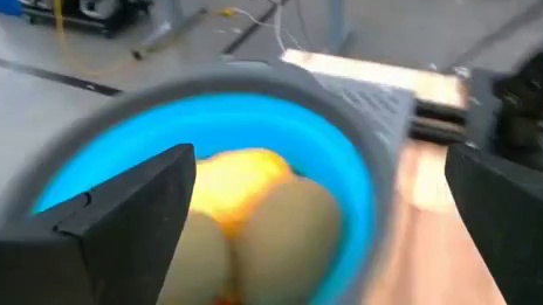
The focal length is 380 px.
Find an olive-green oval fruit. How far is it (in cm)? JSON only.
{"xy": [288, 240], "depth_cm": 17.4}
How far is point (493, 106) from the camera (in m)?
0.551
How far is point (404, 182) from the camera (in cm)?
47.9
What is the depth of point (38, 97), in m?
2.188
